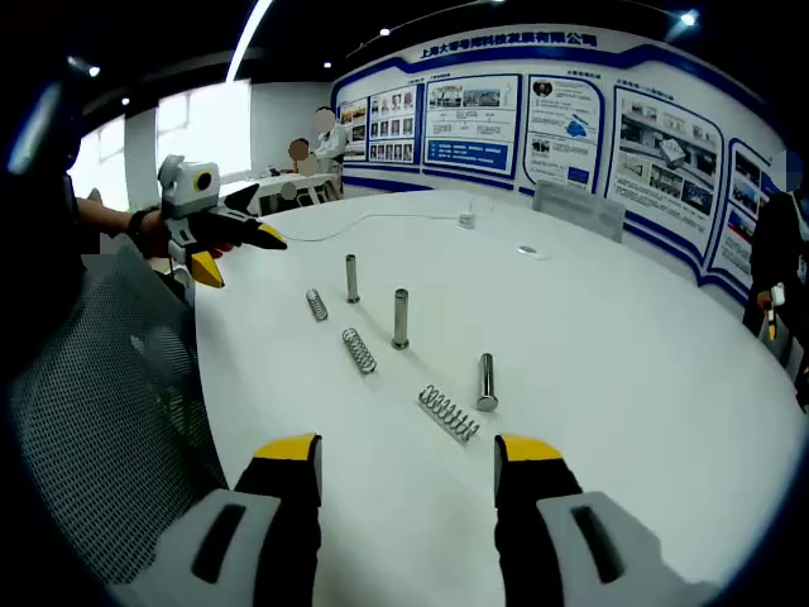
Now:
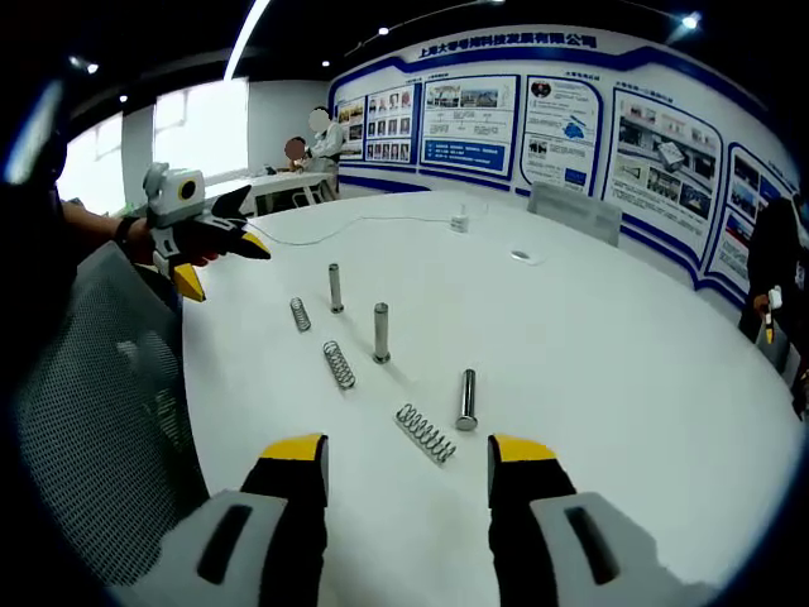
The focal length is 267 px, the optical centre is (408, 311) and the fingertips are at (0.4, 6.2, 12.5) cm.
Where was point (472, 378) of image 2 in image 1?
[490, 362]
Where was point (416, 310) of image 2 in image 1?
[430, 300]
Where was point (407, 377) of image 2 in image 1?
[426, 362]
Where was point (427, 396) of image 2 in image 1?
[447, 379]
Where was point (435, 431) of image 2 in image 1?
[458, 411]
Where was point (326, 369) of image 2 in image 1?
[346, 355]
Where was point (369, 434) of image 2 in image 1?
[387, 419]
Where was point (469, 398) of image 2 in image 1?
[489, 380]
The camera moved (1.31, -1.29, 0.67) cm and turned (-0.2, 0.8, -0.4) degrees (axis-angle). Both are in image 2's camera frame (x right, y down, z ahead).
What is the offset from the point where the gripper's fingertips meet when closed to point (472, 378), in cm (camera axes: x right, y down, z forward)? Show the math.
In image 1: (490, 362)
Lens distortion: small
With the camera's turn undone = (490, 362) rotated by (0.2, -0.8, 0.4) degrees = (486, 361)
Parallax in y = 361 - 378 = -17 px
Pixels from centre = 361 - 311 = 50 px
Depth = (focal length * move down - pixels from centre * move ahead) / parallax = (267 * (-1.29) - 50 * 0.67) / (-17) = (-344.43 - 33.5) / (-17) = -377.93 / (-17) = 22.2 cm
Right of the camera ~ 5.5 cm
Down from the camera ~ 5.8 cm
From the fingertips = (right, down, depth) - fingertips = (5.5, 5.8, 22.2) - (0.4, 6.2, 12.5) = (5.1, -0.4, 9.7) cm
Between the fingers? no
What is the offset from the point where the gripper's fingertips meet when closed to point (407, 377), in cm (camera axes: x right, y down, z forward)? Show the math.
In image 1: (426, 362)
Lens distortion: small
With the camera's turn undone = (426, 362) rotated by (0.2, -0.8, 0.4) degrees = (422, 361)
Parallax in y = 361 - 377 = -16 px
Pixels from centre = 361 - 311 = 50 px
Depth = (focal length * move down - pixels from centre * move ahead) / parallax = (267 * (-1.29) - 50 * 0.67) / (-16) = (-344.43 - 33.5) / (-16) = -377.93 / (-16) = 23.6 cm
Right of the camera = (x - centre x) * depth / focal length = (407 - 408) * 23.6 / 267 = -0.1 cm
Down from the camera = (y - centre y) * depth / focal length = (377 - 311) * 23.6 / 267 = 5.8 cm
From the fingertips = (right, down, depth) - fingertips = (-0.1, 5.8, 23.6) - (0.4, 6.2, 12.5) = (-0.5, -0.4, 11.1) cm
Between the fingers? no
